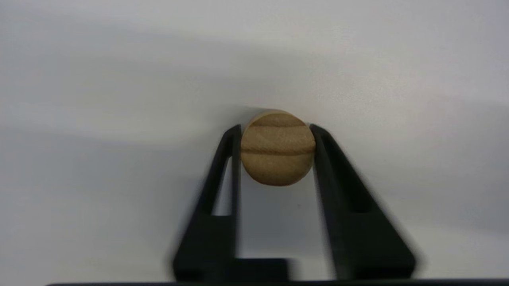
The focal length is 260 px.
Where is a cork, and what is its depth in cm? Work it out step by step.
Position in the image: (278, 139)
Edges: (277, 110), (277, 185)
Span in the image = 185 - 110 = 75 px
Actual span ≈ 3.1 cm
Depth = focal length * actual span / span in the image = 260 * 3.1 / 75 = 10.7 cm
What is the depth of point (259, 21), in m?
0.114
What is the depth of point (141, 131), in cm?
13.0
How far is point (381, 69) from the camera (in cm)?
11.7
